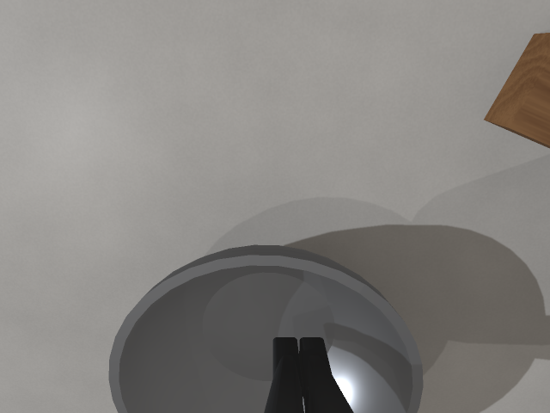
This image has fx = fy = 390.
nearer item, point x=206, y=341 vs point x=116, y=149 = point x=116, y=149
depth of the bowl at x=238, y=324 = 141 mm
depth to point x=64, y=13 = 109 mm
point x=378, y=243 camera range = 132 mm
